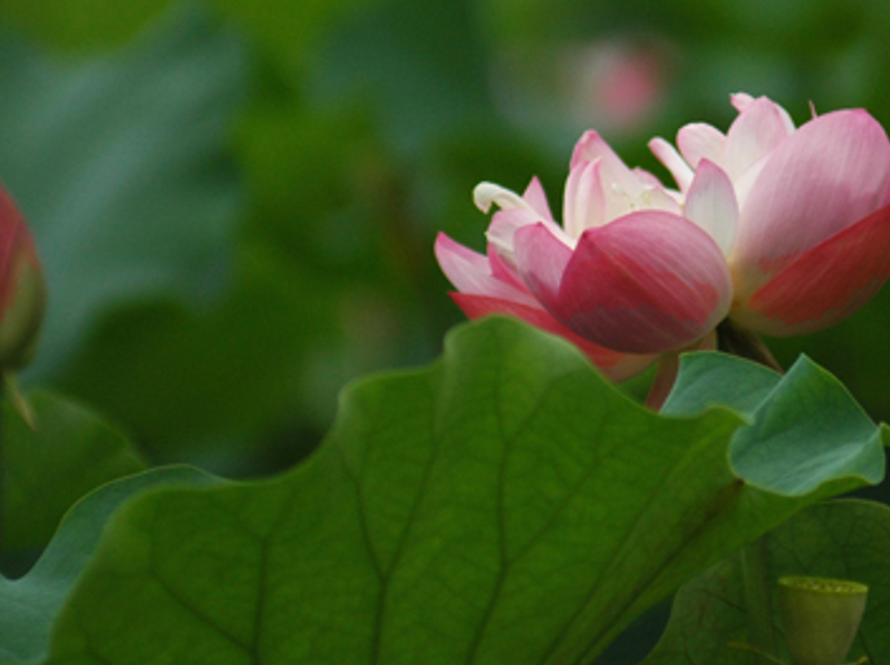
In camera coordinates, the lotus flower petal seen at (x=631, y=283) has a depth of 828 mm.
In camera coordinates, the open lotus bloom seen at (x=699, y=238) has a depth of 828 mm.
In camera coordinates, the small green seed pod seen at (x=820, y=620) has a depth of 790 mm.
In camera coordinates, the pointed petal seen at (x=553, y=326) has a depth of 875 mm.
